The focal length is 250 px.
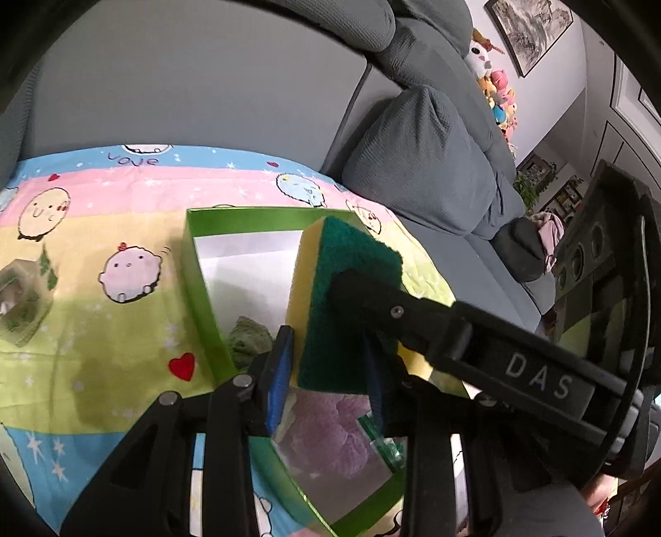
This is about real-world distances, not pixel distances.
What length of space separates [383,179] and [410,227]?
0.535 ft

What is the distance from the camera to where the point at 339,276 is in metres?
0.120

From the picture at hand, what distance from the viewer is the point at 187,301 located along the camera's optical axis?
0.685ft

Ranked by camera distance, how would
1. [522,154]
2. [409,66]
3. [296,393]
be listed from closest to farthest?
1. [296,393]
2. [409,66]
3. [522,154]

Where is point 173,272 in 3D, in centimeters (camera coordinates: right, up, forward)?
(-16.1, -0.2, 22.1)

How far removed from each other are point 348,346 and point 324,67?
566mm

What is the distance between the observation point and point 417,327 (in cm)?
8.3

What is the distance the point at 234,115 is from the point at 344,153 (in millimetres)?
308

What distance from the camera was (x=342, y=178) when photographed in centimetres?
60.4

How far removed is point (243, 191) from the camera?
1.187 ft

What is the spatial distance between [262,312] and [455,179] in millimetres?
583

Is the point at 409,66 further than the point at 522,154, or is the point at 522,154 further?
the point at 522,154

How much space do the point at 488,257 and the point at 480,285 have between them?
432mm

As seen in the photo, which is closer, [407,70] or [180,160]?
[180,160]

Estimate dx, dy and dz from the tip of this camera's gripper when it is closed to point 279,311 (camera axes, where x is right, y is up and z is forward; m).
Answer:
(-0.053, -0.007, 0.121)

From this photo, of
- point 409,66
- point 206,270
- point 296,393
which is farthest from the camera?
point 409,66

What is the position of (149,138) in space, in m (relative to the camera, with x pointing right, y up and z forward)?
(-0.336, 0.242, 0.327)

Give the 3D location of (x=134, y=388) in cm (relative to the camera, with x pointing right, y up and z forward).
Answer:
(-15.5, -9.3, 13.7)

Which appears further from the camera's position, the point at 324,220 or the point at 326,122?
the point at 326,122

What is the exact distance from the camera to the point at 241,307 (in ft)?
0.758

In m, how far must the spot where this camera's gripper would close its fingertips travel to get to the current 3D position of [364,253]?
0.049

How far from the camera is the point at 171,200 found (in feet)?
0.916

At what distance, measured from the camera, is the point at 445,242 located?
0.726 metres

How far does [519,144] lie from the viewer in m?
1.278

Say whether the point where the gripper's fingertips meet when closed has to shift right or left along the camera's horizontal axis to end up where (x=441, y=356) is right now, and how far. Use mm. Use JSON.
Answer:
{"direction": "right", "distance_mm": 28}

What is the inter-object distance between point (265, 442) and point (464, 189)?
2.505 feet

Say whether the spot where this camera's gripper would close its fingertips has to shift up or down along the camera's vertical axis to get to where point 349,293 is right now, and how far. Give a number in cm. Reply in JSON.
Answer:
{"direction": "up", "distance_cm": 2.5}
